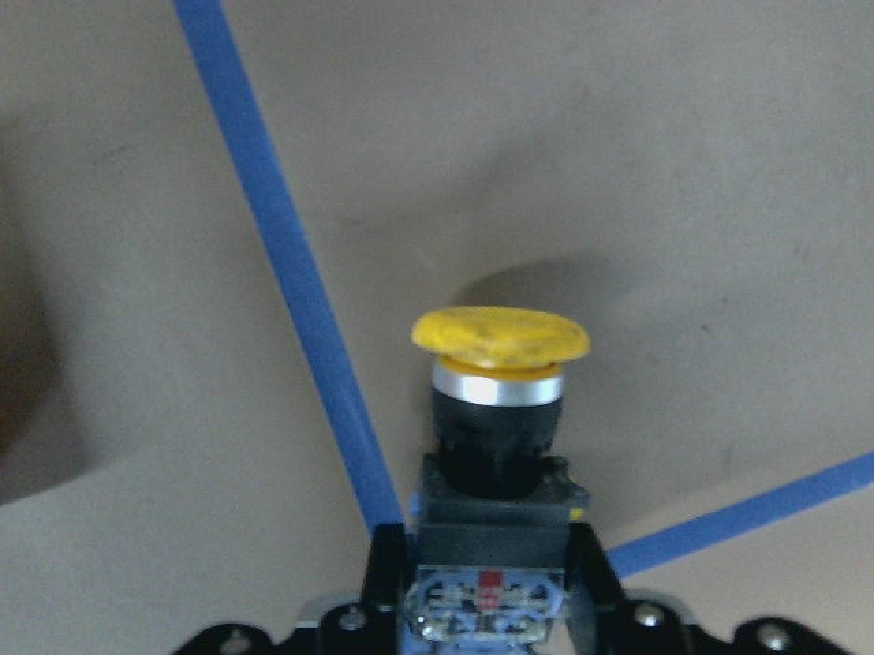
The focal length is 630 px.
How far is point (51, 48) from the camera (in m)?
0.140
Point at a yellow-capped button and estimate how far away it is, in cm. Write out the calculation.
Pixel: (484, 337)
Edges: (412, 333), (588, 343)
Span in the image = √((588 - 412)² + (343 - 333)²) = 176 px
True span ≈ 4.0 cm
Depth = focal length × true span / span in the image = 630 × 4.0 / 176 = 14.3 cm
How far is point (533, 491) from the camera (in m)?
0.146
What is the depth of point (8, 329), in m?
0.148
